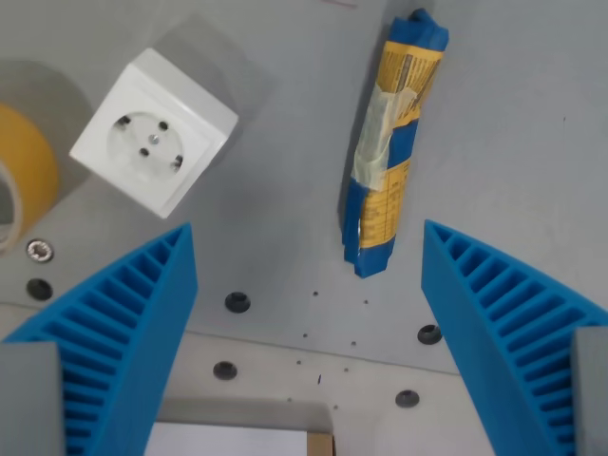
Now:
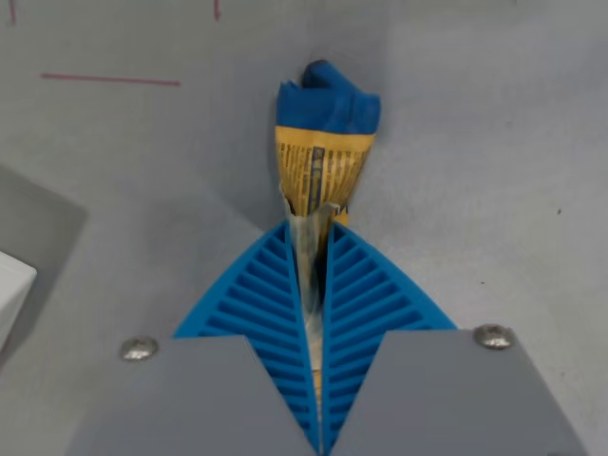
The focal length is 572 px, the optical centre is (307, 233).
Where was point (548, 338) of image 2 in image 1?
[543, 204]
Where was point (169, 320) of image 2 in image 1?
[310, 162]
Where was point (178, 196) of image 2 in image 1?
[336, 78]
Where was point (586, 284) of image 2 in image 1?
[573, 169]
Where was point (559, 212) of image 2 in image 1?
[564, 119]
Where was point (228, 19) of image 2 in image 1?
out of view
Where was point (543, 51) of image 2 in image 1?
[571, 16]
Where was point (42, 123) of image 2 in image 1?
[266, 20]
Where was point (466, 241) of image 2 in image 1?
[506, 131]
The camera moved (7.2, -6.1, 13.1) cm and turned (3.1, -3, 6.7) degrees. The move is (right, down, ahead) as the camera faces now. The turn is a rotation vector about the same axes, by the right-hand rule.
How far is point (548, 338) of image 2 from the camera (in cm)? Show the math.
Match in image 1: (543, 204)
Lens distortion: small
With the camera's turn undone = (543, 204) rotated by (-3.1, 3, -6.7) degrees = (575, 205)
Disparity in y = 205 - 338 = -133 px
Pixels from centre = 205 - 233 = -28 px
Depth = (focal length * move down - pixels from centre * move ahead) / disparity = (572 * (-6.1) - (-28) * 13.1) / (-133) = (-3489.2 - (-366.8)) / (-133) = -3122.4 / (-133) = 23.5 cm
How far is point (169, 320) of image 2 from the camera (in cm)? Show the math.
Match in image 1: (310, 162)
Lens distortion: small
With the camera's turn undone = (310, 162) rotated by (-3.1, 3, -6.7) degrees = (333, 192)
Disparity in x = 333 - 169 = 164 px
Pixels from centre = 333 - 307 = 26 px
Depth = (focal length * move right - pixels from centre * move ahead) / disparity = (572 * 7.2 - 26 * 13.1) / 164 = (4118.4 - 340.6) / 164 = 3777.8 / 164 = 23.0 cm
